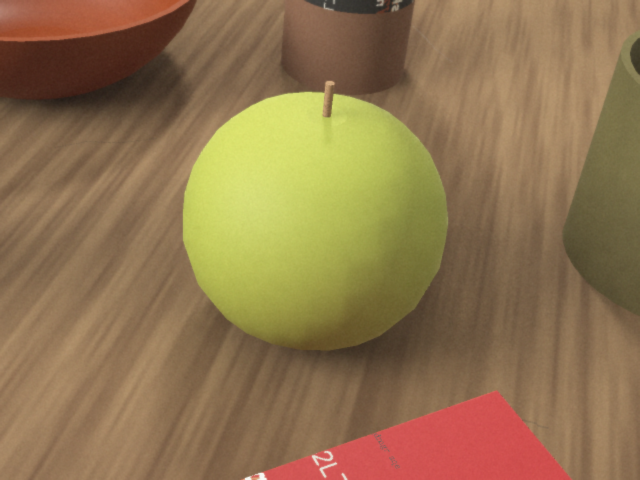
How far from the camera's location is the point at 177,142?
1.220ft

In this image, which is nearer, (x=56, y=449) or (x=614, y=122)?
(x=56, y=449)

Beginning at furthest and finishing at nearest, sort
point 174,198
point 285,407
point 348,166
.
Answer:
1. point 174,198
2. point 285,407
3. point 348,166

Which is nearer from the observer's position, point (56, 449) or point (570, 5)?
point (56, 449)

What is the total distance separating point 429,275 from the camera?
26.0 centimetres

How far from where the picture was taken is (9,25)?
0.431 metres

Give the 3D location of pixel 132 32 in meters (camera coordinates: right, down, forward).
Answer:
(-0.073, -0.080, 0.349)

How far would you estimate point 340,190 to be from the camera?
0.781 feet

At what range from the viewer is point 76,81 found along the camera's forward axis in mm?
359

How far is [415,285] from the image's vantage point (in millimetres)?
256

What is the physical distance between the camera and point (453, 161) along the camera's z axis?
38.0 cm

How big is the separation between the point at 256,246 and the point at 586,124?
0.757ft

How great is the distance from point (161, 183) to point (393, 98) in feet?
0.413

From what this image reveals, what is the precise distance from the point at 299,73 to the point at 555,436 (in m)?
0.219

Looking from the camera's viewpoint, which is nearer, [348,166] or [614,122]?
[348,166]

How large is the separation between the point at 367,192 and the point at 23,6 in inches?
10.77

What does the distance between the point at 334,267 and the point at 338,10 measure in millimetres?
187

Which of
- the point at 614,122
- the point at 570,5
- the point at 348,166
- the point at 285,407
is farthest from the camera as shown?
the point at 570,5

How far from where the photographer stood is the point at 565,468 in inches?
10.10

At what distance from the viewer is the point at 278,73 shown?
0.427 metres

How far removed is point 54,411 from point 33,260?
6.9 cm

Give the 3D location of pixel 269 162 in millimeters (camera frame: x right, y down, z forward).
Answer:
(-14, -21, 242)

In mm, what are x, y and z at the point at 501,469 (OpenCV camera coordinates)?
(37, 46, 182)
